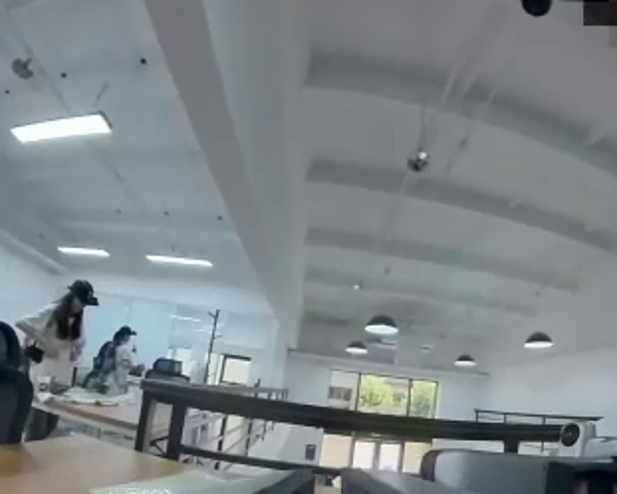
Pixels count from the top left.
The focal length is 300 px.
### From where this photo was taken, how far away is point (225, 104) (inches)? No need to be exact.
53 in

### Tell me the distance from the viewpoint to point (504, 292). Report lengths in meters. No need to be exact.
5.67 m

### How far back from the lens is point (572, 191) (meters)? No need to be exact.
3.16 m

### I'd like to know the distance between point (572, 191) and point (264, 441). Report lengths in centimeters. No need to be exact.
581 cm

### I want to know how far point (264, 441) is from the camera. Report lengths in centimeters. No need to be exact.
414 cm

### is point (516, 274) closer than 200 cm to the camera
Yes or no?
no

